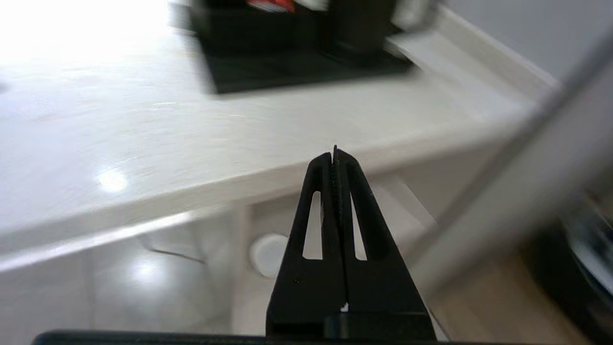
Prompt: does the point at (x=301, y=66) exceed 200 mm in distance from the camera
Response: Yes.

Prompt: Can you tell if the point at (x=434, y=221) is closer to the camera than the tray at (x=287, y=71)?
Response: No.

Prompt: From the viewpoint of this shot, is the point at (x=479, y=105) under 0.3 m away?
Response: No.

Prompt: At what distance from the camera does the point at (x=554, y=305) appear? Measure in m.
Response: I'd estimate 1.185 m.

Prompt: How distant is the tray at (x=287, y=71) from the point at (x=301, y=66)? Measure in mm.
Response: roughly 28 mm

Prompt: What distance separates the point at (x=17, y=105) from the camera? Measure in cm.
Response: The depth is 30.5 cm.

